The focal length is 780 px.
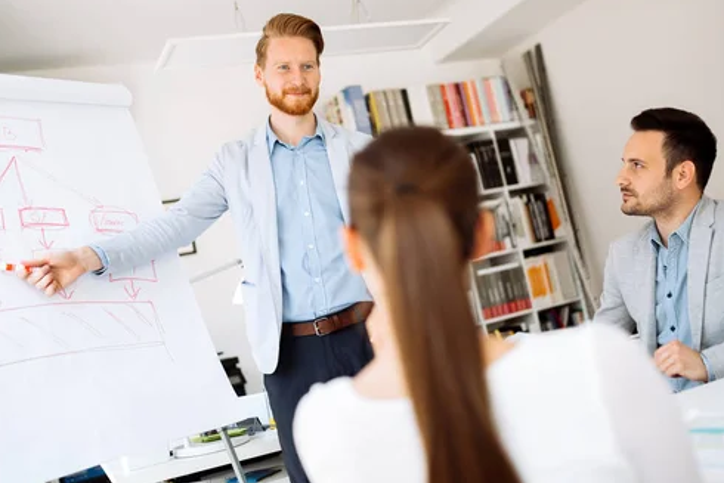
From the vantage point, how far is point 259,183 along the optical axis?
209 centimetres

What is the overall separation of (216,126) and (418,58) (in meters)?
1.57

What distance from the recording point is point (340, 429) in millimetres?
758

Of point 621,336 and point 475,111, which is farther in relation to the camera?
point 475,111

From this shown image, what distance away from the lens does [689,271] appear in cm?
183

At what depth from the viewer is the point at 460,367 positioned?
0.71 m

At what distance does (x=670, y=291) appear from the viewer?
6.47 ft

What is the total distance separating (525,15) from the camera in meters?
4.83

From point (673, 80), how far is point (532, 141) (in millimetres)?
1157

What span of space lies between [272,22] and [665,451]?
1.70 metres

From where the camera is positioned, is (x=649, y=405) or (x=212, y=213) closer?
(x=649, y=405)

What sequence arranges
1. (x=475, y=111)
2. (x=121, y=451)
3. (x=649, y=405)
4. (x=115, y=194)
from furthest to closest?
(x=475, y=111), (x=115, y=194), (x=121, y=451), (x=649, y=405)

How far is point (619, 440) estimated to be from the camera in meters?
0.74

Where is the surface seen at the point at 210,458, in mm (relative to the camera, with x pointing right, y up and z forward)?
(-487, -698, 2500)

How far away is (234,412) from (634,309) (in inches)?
42.5

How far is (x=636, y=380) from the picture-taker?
73 centimetres

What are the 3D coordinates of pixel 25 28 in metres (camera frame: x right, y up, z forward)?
(-1.75, 1.11, 4.04)

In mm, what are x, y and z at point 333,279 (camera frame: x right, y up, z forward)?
(-75, -101, 2034)

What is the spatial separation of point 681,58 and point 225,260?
113 inches

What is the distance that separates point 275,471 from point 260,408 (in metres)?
0.23

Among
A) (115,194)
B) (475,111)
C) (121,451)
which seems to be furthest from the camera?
(475,111)

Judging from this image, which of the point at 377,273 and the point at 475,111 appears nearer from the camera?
the point at 377,273

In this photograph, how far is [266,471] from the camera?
2.65 m
